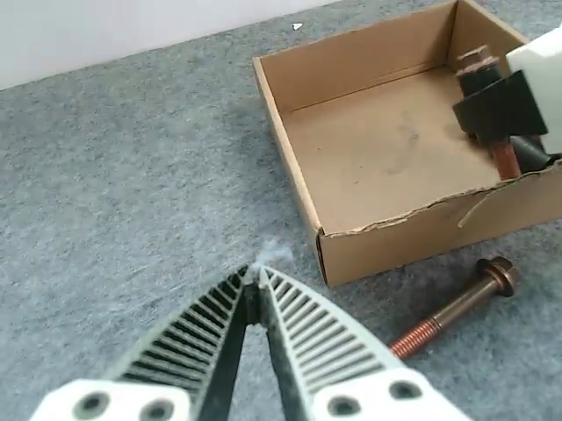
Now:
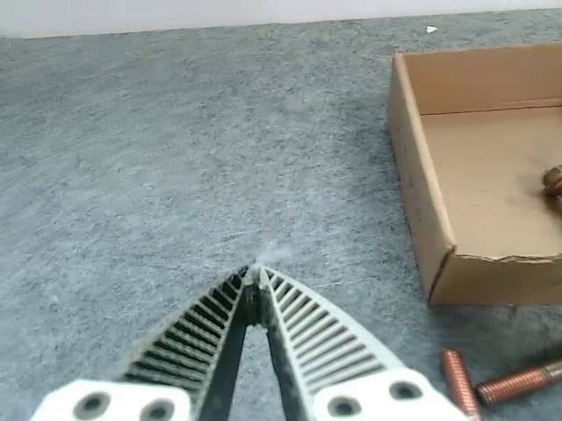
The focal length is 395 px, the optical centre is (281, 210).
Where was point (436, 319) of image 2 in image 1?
[337, 299]
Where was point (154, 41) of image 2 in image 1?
[31, 94]
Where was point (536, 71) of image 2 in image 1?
[387, 46]
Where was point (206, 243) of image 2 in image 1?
[110, 287]
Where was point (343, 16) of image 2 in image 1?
[214, 30]
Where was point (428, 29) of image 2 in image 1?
[295, 26]
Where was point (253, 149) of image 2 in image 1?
[145, 180]
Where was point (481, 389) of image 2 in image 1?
hidden
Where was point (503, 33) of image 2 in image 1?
[362, 16]
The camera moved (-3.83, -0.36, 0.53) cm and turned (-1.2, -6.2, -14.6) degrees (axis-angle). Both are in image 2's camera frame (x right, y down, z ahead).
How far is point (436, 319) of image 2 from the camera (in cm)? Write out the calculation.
Same point in image 1: (337, 299)
Lens distortion: small
Without the rotation = (337, 299) rotated by (1.2, 6.2, 14.6) degrees = (357, 309)
Disparity in x = 357 - 436 = -79 px
Pixels from centre = 357 - 281 = 76 px
Depth = (focal length * move right - pixels from centre * move ahead) / disparity = (395 * (-3.83) - 76 * 0.53) / (-79) = (-1512.85 - 40.28) / (-79) = -1553.13 / (-79) = 19.7 cm
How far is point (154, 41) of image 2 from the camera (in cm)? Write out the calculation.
Same point in image 1: (31, 94)
Lens distortion: small
Without the rotation = (31, 94) rotated by (1.2, 6.2, 14.6) degrees = (121, 40)
Disparity in x = 121 - 154 = -33 px
Pixels from centre = 121 - 281 = -160 px
Depth = (focal length * move right - pixels from centre * move ahead) / disparity = (395 * (-3.83) - (-160) * 0.53) / (-33) = (-1512.85 - (-84.8)) / (-33) = -1428.05 / (-33) = 43.3 cm
